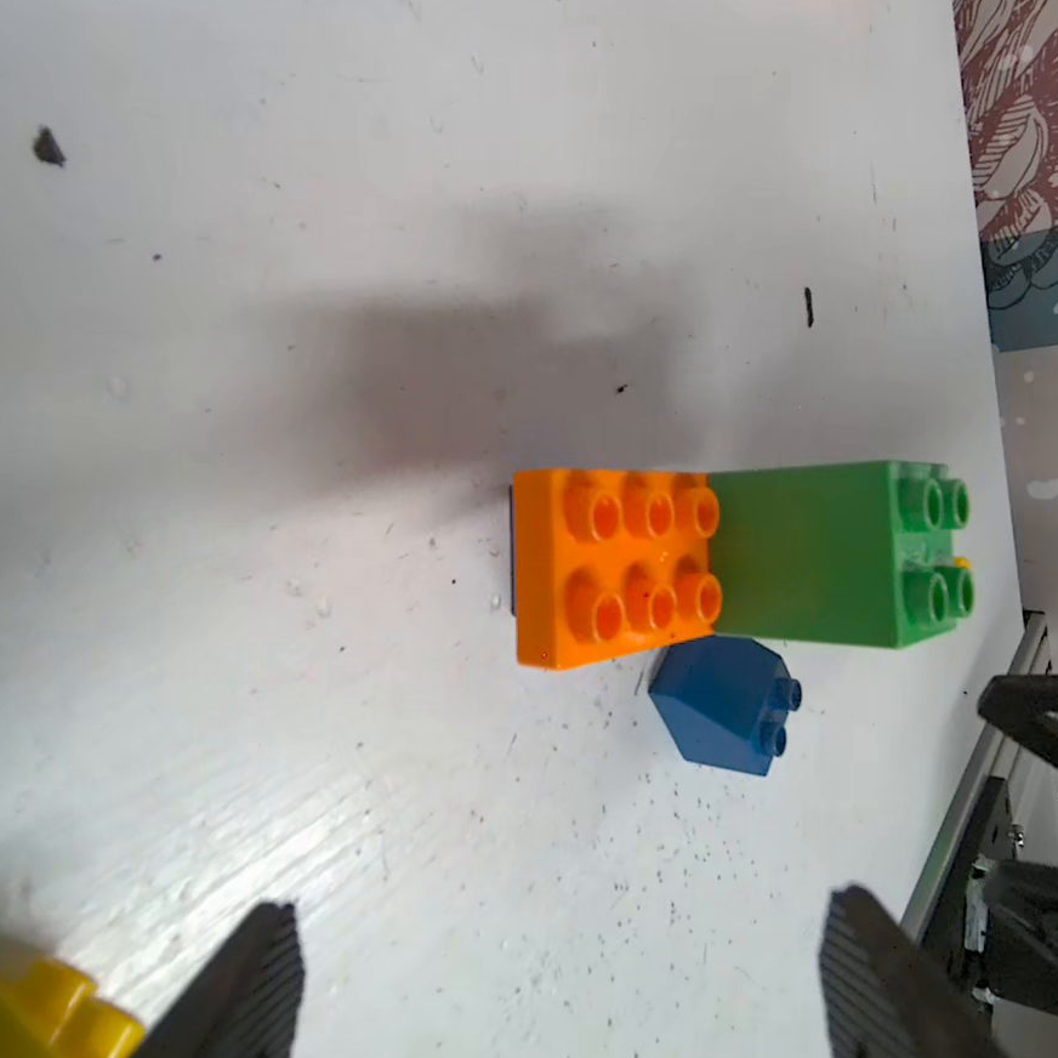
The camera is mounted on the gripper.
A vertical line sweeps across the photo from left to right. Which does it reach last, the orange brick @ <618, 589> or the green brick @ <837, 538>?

the green brick

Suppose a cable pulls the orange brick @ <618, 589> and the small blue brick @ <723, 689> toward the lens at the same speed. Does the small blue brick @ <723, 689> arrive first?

no

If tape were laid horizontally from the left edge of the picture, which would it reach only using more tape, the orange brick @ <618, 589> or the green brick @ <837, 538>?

the green brick

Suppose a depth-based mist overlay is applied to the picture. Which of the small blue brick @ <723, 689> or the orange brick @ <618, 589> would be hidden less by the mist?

the orange brick

